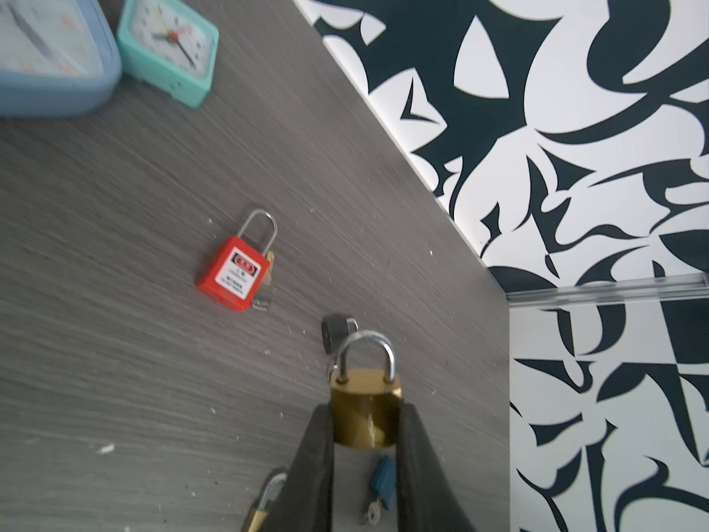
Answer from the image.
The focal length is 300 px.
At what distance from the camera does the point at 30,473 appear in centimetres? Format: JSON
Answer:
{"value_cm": 16.7}
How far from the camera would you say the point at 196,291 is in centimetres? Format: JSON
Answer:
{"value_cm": 23.7}
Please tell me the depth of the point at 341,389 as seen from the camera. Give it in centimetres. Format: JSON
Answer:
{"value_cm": 8.9}
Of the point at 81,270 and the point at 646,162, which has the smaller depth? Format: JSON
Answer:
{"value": "point at 81,270"}
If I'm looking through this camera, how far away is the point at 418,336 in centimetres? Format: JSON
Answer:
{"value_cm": 45.6}
